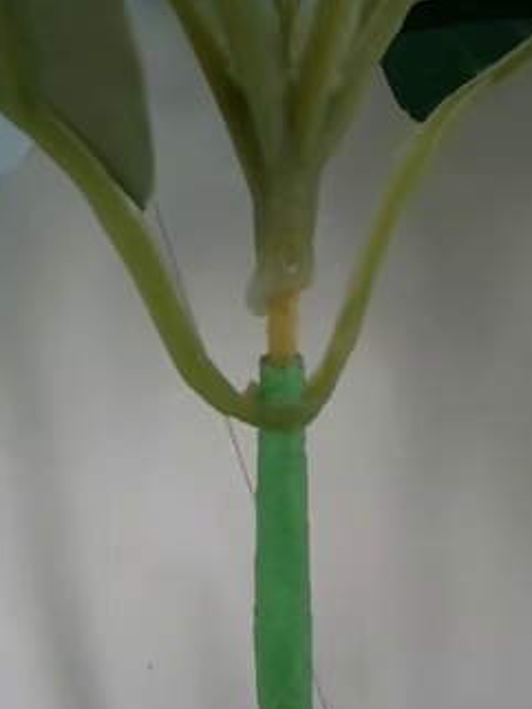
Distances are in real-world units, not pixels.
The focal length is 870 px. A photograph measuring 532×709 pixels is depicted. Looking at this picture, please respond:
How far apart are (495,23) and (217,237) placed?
0.158ft

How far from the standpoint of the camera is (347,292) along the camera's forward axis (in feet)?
0.380

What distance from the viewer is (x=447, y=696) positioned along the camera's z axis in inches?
4.72

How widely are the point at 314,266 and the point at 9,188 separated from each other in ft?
0.130

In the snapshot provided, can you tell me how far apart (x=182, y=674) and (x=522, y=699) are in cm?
4.9

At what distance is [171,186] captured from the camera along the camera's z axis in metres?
0.111

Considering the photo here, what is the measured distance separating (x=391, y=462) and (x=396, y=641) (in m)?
0.025

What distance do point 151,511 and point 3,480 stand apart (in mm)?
19

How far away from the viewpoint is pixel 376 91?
0.377 ft

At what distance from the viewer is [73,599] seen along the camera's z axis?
0.366 ft

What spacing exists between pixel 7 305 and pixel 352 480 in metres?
0.050

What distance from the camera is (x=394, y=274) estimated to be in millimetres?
117

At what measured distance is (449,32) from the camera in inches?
4.53

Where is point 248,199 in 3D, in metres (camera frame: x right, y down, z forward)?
(-0.002, -0.020, 0.113)

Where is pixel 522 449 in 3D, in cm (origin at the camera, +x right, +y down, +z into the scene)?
(3.6, 1.3, 12.1)

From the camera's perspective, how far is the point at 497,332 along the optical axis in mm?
120

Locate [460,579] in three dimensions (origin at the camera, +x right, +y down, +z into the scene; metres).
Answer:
(0.027, 0.031, 0.120)

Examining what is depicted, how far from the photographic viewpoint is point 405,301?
117 millimetres
